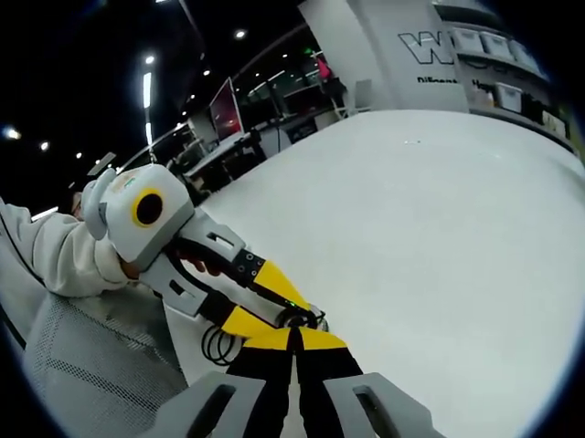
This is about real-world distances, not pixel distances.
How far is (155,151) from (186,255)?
4698 millimetres

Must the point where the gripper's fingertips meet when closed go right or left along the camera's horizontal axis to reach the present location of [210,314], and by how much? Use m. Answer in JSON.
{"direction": "left", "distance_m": 0.064}

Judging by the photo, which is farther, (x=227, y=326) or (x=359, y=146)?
(x=359, y=146)

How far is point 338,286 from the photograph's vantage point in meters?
0.170

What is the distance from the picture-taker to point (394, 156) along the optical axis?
33.3cm

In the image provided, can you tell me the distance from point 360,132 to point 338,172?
31.6 centimetres

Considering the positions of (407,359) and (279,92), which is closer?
(407,359)

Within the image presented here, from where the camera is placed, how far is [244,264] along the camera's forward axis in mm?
144

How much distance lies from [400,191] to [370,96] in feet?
7.395

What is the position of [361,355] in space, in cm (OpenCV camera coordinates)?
(4.8, 8.8, 11.4)

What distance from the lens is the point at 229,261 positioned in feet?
0.472

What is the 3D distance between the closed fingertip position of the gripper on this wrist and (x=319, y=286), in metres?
0.057

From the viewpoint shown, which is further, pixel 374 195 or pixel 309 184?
pixel 309 184

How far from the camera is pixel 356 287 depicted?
0.161m

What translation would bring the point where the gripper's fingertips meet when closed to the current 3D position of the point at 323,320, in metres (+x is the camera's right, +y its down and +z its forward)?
(0.018, 0.007, 0.015)

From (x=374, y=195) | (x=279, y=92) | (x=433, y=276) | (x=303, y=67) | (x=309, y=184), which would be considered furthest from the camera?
(x=279, y=92)

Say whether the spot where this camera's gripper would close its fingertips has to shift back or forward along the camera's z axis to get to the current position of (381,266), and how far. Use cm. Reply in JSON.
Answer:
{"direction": "forward", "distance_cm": 4.1}

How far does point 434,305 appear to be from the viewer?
0.116 meters

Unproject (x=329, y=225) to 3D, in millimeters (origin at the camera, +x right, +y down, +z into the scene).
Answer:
(43, -9, 243)

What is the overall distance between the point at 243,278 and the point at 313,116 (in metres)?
2.425

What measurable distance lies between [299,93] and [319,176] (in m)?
3.324

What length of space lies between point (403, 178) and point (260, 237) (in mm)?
242

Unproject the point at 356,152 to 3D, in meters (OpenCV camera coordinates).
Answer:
(0.145, -0.190, 0.413)

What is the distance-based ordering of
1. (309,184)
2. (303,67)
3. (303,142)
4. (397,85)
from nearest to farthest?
1. (309,184)
2. (303,142)
3. (397,85)
4. (303,67)

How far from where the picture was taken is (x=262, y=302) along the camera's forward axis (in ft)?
0.615

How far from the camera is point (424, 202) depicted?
0.678 ft

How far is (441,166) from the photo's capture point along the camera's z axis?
0.823 ft
